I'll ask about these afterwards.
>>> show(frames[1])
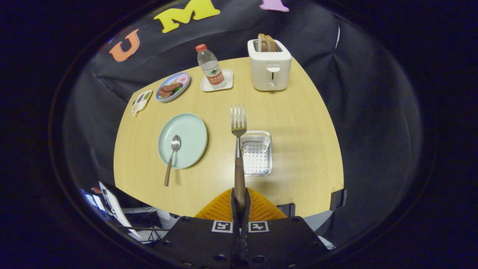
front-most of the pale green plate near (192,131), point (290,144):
point (290,144)
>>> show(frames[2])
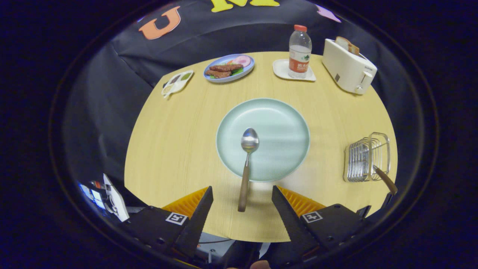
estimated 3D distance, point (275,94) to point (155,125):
17.7 in
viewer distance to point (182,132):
13.0 in
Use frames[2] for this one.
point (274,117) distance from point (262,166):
5.1 in
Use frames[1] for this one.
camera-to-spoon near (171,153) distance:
13.3 in
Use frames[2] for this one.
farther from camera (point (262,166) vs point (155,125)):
point (155,125)
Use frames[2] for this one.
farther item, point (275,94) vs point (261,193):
point (275,94)
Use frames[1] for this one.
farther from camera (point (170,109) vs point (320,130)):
point (170,109)
